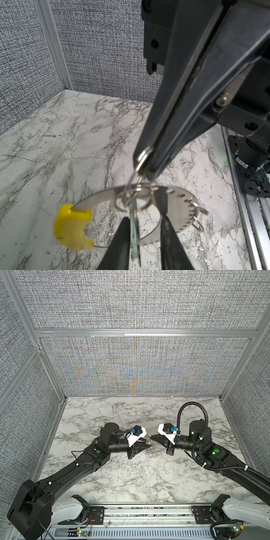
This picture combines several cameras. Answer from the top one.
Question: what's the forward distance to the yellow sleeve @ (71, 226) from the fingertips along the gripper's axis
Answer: about 0.6 cm

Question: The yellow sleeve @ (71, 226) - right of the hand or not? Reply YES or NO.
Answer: NO

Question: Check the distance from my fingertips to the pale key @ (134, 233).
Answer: about 1.6 cm

